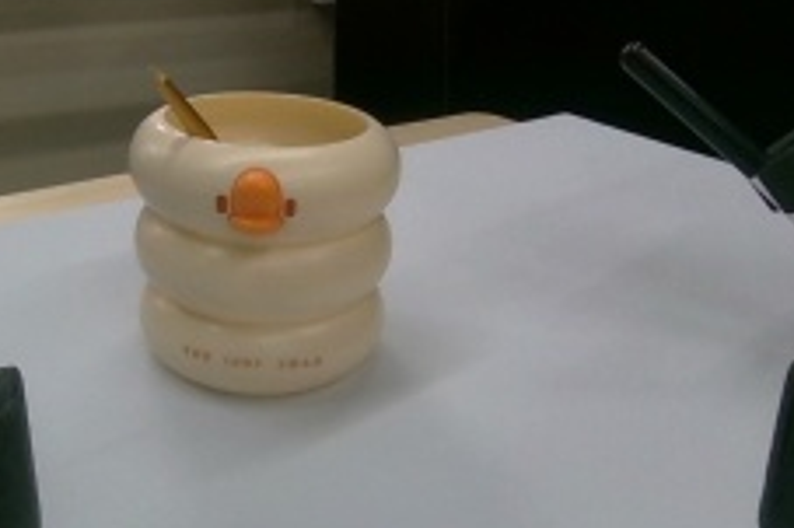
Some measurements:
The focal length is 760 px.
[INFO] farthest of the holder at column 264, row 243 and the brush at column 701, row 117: The brush
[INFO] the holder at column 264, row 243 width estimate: 9.7 centimeters
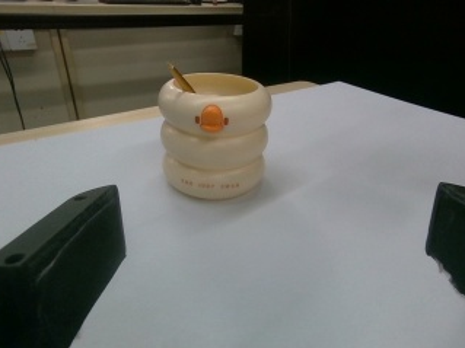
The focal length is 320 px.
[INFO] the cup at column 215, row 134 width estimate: 9.8 centimeters
